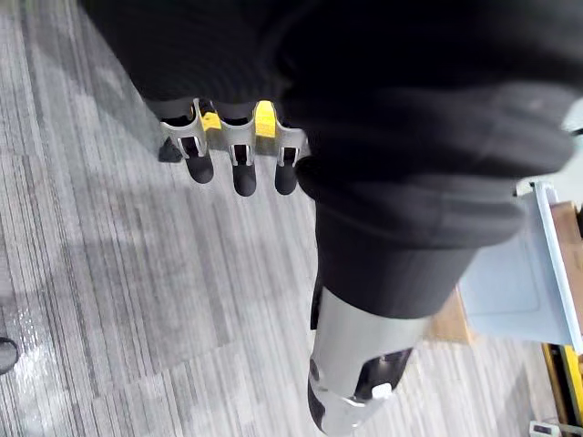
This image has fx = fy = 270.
| closer to viewer the surface at 439,421 vs the surface at 175,109 | surface at 175,109 |
| the surface at 130,362 to the surface at 46,280 straight line (cm) | 20 |
| depth offset the surface at 130,362 relative to the surface at 330,189 (cm) | 46 |
